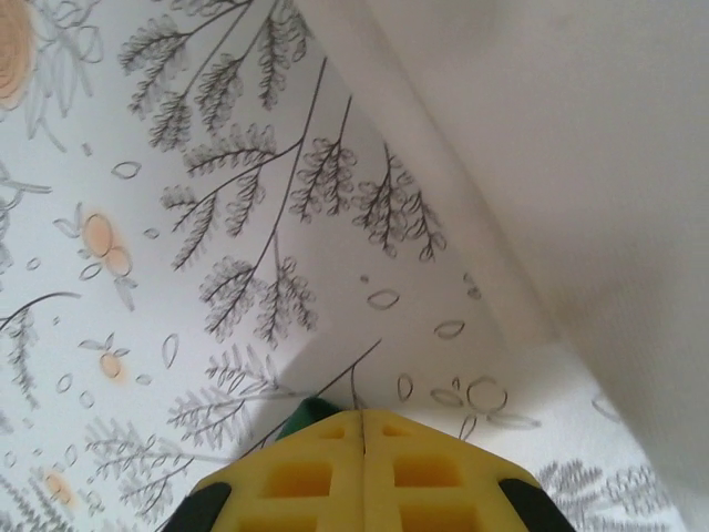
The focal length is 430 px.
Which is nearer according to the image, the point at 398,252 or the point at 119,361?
the point at 398,252

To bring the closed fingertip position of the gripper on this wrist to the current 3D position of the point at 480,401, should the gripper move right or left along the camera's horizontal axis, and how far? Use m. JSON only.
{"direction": "right", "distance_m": 0.024}

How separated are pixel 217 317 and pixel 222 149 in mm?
43

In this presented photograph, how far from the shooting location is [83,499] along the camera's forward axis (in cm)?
16.5

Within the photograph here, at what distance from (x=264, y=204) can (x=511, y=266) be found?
0.194ft

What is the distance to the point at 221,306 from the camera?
0.368 ft

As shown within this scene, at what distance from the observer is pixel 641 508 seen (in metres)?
0.08

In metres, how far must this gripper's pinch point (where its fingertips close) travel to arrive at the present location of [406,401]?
0.01

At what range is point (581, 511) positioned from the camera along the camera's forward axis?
0.09m

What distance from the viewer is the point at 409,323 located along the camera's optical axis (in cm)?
9.2

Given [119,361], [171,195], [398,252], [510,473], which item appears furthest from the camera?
[119,361]

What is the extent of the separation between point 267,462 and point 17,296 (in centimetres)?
13.2

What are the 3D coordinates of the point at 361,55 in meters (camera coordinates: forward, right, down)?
(0.062, 0.001, -0.030)

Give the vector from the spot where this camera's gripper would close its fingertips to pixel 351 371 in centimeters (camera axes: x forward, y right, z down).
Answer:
(0.8, -0.3, -1.1)

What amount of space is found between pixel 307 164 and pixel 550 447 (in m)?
0.08

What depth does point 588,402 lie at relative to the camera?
82 millimetres

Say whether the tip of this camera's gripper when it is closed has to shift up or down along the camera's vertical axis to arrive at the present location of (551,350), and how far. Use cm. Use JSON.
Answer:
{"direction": "up", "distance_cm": 1.9}

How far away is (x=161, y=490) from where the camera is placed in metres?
0.14

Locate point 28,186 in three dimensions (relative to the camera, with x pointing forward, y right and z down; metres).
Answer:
(0.131, -0.101, -0.024)

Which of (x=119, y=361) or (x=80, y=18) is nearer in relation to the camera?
(x=80, y=18)

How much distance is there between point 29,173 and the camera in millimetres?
129

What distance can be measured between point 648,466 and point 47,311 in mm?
172

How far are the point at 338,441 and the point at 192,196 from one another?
6.8 centimetres

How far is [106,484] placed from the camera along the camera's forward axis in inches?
6.15

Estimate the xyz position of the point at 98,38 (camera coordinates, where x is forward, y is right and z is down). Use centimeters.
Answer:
(10.5, -6.4, -5.6)

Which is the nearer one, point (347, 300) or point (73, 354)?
point (347, 300)

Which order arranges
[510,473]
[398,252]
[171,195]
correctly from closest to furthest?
[510,473] → [398,252] → [171,195]
